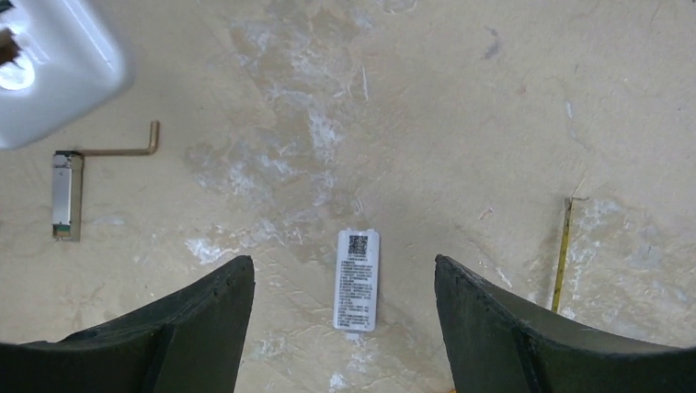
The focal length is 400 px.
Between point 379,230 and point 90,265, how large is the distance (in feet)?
0.620

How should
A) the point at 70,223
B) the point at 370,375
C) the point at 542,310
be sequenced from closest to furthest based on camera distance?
the point at 542,310 < the point at 370,375 < the point at 70,223

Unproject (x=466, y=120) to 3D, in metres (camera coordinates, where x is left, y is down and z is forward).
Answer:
(-0.067, -0.043, 0.226)

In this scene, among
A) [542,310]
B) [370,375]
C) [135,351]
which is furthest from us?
[370,375]

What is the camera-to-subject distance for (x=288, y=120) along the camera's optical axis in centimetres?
24.2

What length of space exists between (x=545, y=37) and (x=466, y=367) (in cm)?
19.3

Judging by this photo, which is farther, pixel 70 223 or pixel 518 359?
pixel 70 223

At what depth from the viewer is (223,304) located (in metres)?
0.110

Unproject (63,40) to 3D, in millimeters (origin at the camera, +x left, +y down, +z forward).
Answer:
(73, -40, 101)

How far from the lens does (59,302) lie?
260mm

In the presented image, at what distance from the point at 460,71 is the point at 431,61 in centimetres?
1.7

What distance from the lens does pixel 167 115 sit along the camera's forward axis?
0.254 metres

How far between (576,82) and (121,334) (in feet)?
0.782

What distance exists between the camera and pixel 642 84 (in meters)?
0.212

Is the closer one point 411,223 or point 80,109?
point 80,109

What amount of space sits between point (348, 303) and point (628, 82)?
19.5 centimetres

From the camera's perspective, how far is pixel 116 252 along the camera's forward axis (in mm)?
255

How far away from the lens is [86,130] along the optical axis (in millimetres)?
262

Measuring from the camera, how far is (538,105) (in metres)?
0.220

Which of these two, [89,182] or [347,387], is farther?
[89,182]

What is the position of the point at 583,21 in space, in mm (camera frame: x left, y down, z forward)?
(-130, -97, 218)

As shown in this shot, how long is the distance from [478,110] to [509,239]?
0.243 ft

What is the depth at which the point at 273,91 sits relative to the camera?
24.4 centimetres
